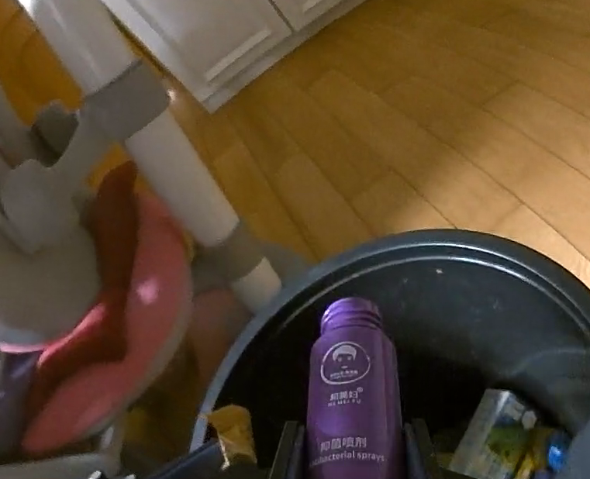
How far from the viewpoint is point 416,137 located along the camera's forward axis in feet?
3.532

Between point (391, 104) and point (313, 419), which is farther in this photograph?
point (391, 104)

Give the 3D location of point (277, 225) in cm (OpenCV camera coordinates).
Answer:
(-4.3, -3.5, 116.4)

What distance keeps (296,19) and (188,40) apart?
409 millimetres

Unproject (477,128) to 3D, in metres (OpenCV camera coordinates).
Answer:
(0.389, -0.256, 0.985)

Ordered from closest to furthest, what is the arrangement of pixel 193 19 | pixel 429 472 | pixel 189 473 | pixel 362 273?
pixel 429 472, pixel 189 473, pixel 362 273, pixel 193 19

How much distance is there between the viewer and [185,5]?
1.563 m

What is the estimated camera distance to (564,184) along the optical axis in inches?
30.67

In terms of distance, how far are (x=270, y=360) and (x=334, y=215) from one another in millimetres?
751

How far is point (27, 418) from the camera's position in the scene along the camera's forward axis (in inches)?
21.27

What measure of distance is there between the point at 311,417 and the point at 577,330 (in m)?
0.183

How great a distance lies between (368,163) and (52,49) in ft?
2.514

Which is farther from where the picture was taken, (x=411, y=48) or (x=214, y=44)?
(x=214, y=44)

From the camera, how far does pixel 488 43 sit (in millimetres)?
1162

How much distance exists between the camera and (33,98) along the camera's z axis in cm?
226.3

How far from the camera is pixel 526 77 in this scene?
100.3 centimetres

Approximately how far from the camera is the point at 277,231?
45.12 inches

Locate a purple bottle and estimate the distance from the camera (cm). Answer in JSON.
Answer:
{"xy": [350, 453], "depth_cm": 10.2}
